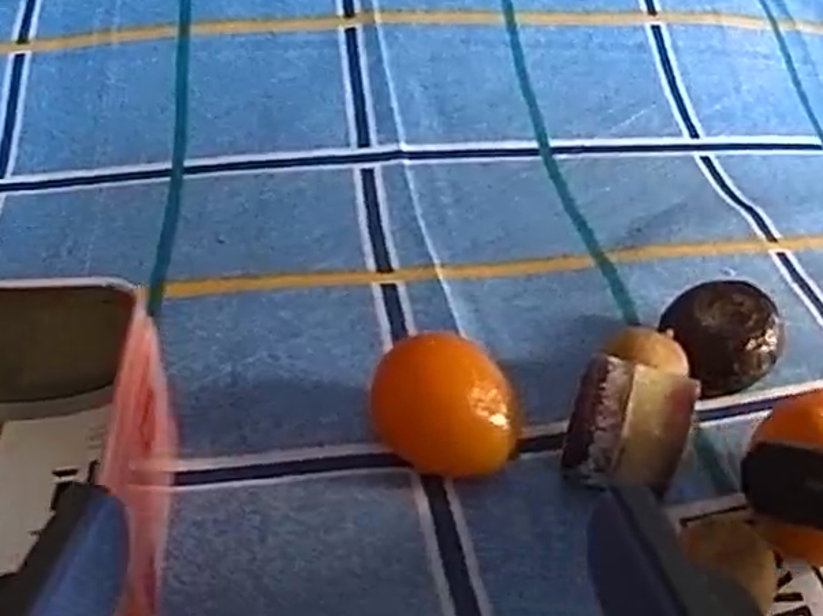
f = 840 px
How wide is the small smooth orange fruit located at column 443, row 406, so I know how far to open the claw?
around 3.7 centimeters
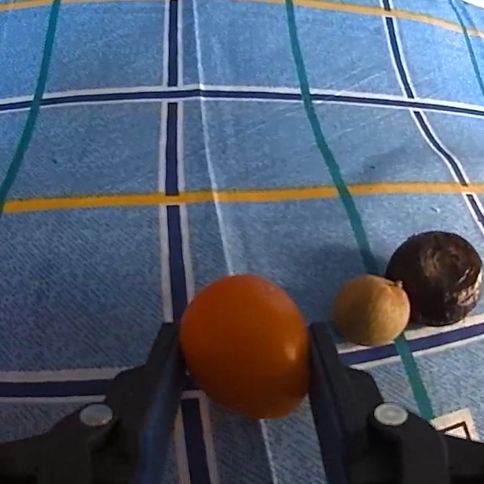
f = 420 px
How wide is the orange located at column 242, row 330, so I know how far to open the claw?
around 3.2 centimeters
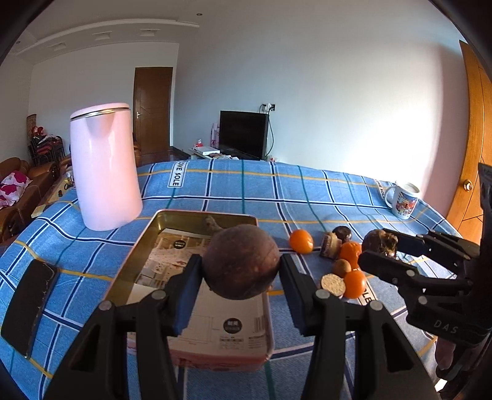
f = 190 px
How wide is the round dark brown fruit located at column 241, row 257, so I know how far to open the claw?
around 4.2 centimeters
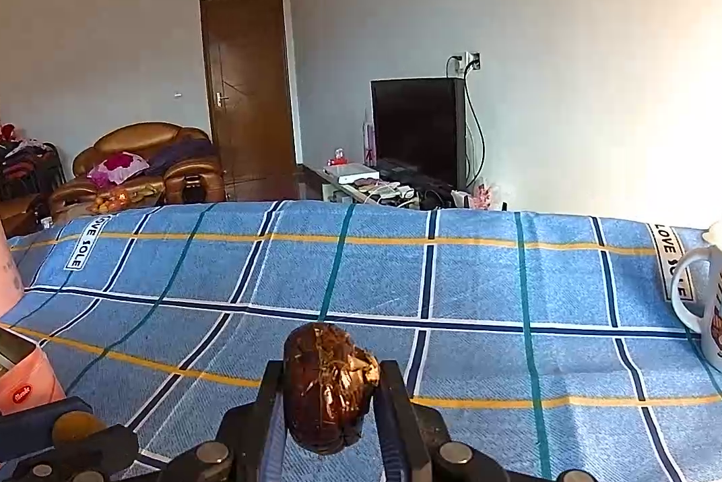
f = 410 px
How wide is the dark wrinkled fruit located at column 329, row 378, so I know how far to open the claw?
around 2.4 centimeters
